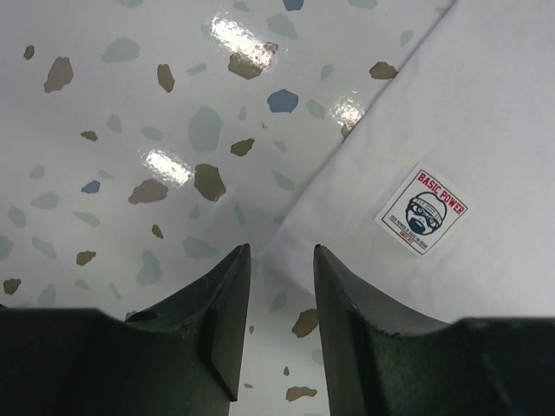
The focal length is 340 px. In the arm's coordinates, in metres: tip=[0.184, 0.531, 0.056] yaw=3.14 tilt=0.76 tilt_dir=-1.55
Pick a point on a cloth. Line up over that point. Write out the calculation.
Cloth: pixel (465, 112)
Where the gripper would land: (283, 237)
Offset right in the picture ≈ 0.094 m
Offset up in the picture ≈ 0.067 m
Picture right, in the arm's axes = (cos(yaw), sin(yaw)) = (cos(3.14), sin(3.14)) = (-1.000, 0.002)
Picture up, in the arm's axes = (-sin(yaw), cos(yaw)) = (-0.002, -1.000)
Move = offset right × picture right + offset up × picture up = 0.094 × (-1.000, 0.002) + 0.067 × (-0.002, -1.000) = (-0.094, -0.067) m
Goal = tip + move = (0.184, 0.531) + (-0.094, -0.067) = (0.090, 0.464) m
Distance to move = √((-0.094)² + (-0.067)²) = 0.115 m
Lined up before moving (within 0.02 m)? 0.115 ≥ 0.02, so no
